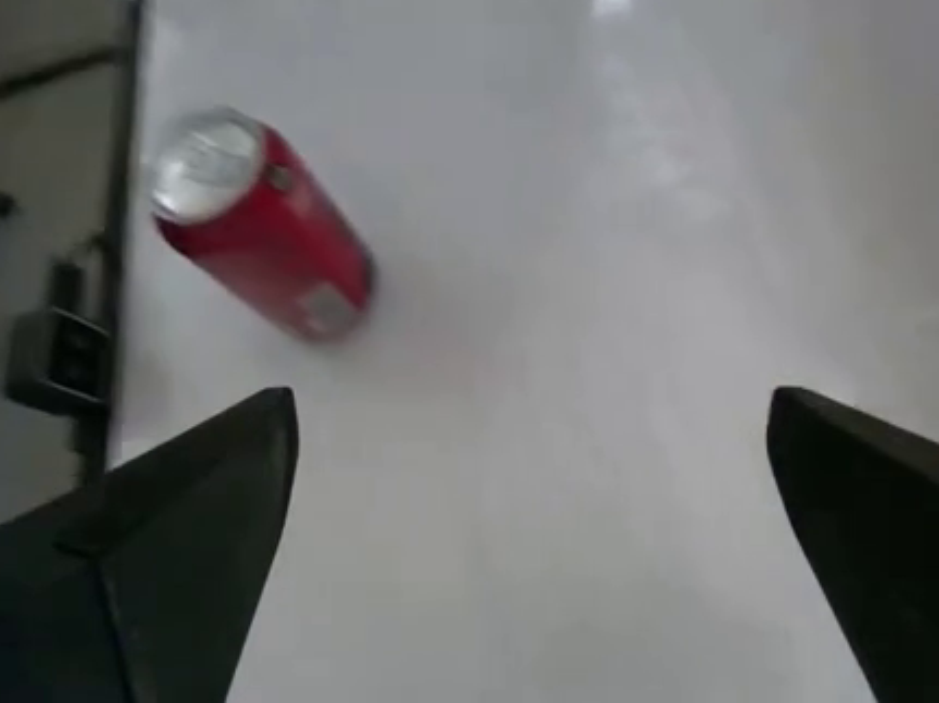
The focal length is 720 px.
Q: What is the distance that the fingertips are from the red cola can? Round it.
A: 20 cm.
